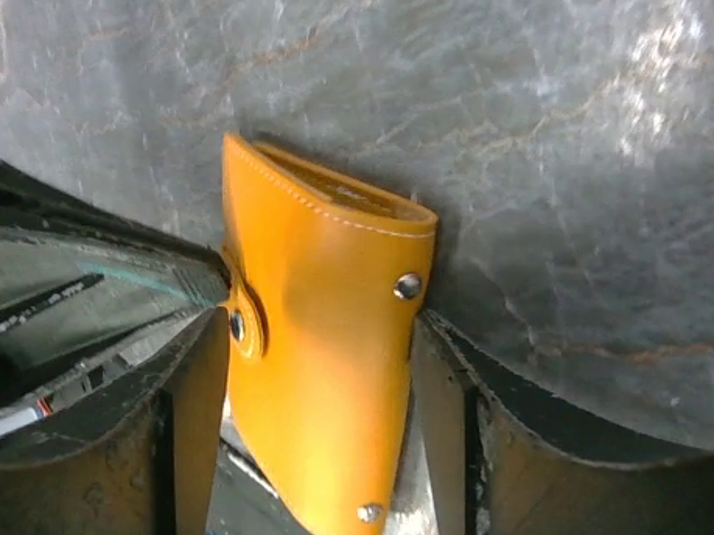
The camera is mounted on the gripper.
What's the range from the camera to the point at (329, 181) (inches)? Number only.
6.1
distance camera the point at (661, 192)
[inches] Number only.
4.2
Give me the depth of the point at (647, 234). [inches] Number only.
4.4
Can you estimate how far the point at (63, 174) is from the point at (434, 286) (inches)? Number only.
9.0
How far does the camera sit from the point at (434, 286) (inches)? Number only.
5.8
